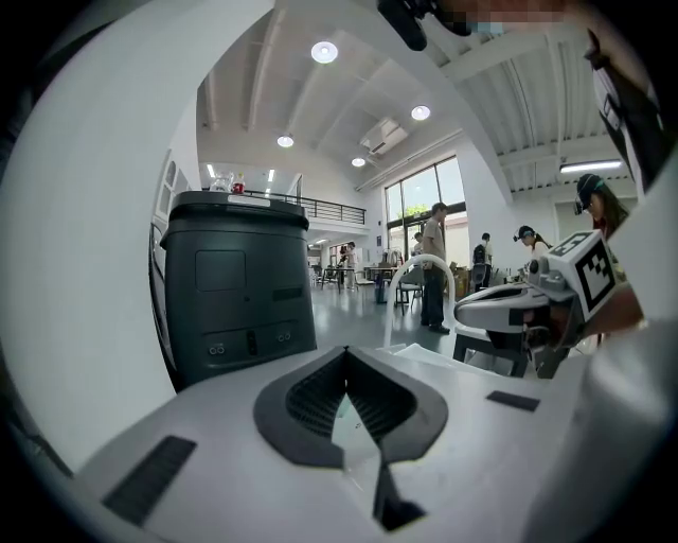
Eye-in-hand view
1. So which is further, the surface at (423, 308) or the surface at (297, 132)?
the surface at (297, 132)
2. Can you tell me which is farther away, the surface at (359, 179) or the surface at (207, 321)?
I think the surface at (359, 179).
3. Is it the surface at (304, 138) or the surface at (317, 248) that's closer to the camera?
The surface at (304, 138), it seems.
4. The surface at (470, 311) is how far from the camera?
It's roughly 0.15 metres from the lens.
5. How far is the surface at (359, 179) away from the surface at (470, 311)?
Roughly 7.22 metres in a straight line.
